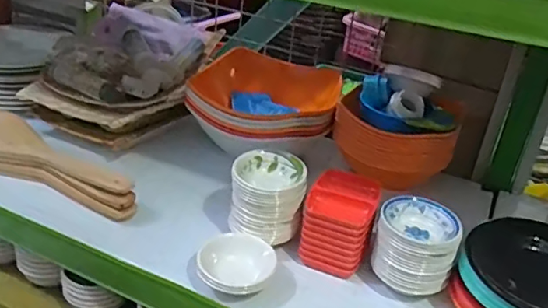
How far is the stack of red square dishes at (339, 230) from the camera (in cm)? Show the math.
Opposite edges: (352, 172), (322, 272)
Physical span ≈ 12.5 cm
Apparent span = √((352 - 322)² + (272 - 172)²) = 104 px
Focal length ≈ 540 px
Distance from the camera = focal length · physical span / apparent span = 540 · 12.5 / 104 = 64.9 cm
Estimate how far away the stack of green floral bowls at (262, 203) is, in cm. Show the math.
Opposite edges: (270, 150), (270, 245)
Physical span ≈ 11.7 cm
Apparent span = 245 - 150 = 95 px
Distance from the camera = focal length · physical span / apparent span = 540 · 11.7 / 95 = 66.5 cm
